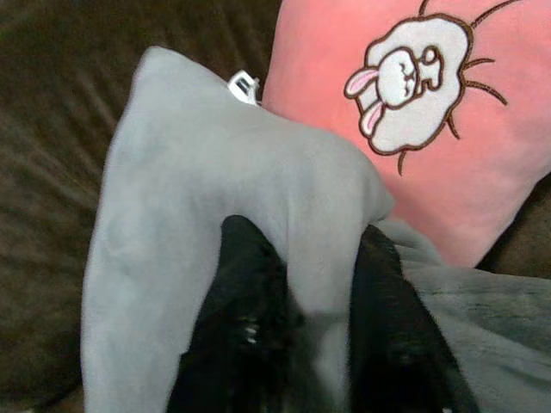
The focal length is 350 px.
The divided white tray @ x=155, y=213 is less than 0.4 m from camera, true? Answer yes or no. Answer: No divided white tray in view, so I can't say.
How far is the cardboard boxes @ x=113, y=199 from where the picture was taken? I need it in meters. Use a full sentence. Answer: I can't see the cardboard boxes here.
